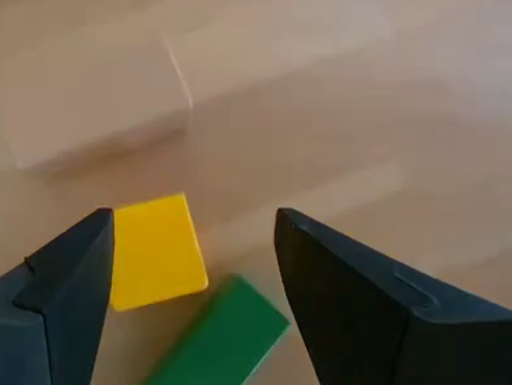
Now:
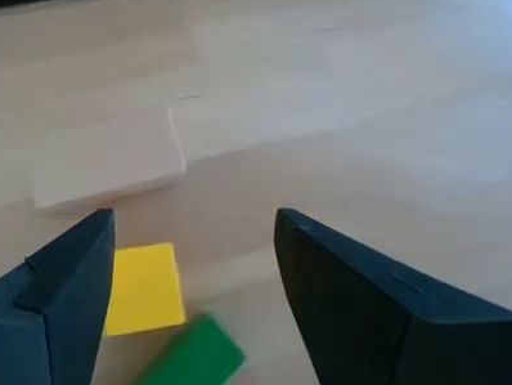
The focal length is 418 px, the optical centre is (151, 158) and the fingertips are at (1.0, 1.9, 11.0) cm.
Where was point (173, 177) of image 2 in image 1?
[178, 118]
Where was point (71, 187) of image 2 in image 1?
[56, 138]
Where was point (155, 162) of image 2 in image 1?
[152, 102]
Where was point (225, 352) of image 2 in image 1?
[264, 316]
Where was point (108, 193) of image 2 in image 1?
[104, 143]
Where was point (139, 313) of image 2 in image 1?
[154, 281]
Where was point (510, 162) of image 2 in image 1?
out of view
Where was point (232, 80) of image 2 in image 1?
[243, 0]
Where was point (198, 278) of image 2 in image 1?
[220, 236]
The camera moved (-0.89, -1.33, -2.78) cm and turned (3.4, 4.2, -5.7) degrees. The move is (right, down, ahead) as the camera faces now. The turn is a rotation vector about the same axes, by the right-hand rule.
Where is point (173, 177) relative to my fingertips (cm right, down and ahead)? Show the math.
In image 1: (178, 118)
Lens distortion: small
Without the rotation = (178, 118) rotated by (-3.4, -4.2, 5.7) degrees = (150, 144)
Shift in y = 144 - 177 = -33 px
Pixels from centre = 144 - 158 = -14 px
Depth = (focal length × move down - pixels from centre × move ahead) / shift = (418 × (-1.33) - (-14) × (-2.78)) / (-33) = (-555.94 - 38.92) / (-33) = -594.86 / (-33) = 18.0 cm
Right of the camera = (x - centre x) × depth / focal length = (173 - 151) × 18.0 / 418 = 0.9 cm
Down from the camera = (y - centre y) × depth / focal length = (177 - 158) × 18.0 / 418 = 0.8 cm
From the fingertips = (right, down, depth) - fingertips = (0.9, 0.8, 18.0) - (1.0, 1.9, 11.0) = (-0.1, -1.1, 7.0) cm
Would closing now pinch that exact spot? no
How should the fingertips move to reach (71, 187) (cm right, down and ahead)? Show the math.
In image 1: (56, 138)
Lens distortion: small
Without the rotation = (56, 138) rotated by (-3.4, -4.2, 5.7) degrees = (25, 152)
Shift in x = 25 - 71 = -46 px
Pixels from centre = 25 - 151 = -126 px
Depth = (focal length × move right - pixels from centre × move ahead) / shift = (418 × (-0.89) - (-126) × (-2.78)) / (-46) = (-372.02 - 350.28) / (-46) = -722.3 / (-46) = 15.7 cm
Right of the camera = (x - centre x) × depth / focal length = (71 - 151) × 15.7 / 418 = -3.0 cm
Down from the camera = (y - centre y) × depth / focal length = (187 - 158) × 15.7 / 418 = 1.1 cm
From the fingertips = (right, down, depth) - fingertips = (-3.0, 1.1, 15.7) - (1.0, 1.9, 11.0) = (-4.0, -0.8, 4.7) cm
Would closing now pinch that exact spot? no
